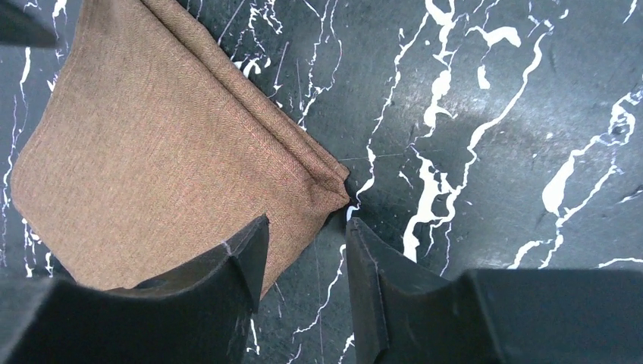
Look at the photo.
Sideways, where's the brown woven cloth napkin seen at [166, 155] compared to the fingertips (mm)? left 101
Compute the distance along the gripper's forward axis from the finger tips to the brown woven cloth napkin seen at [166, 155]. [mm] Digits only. 84
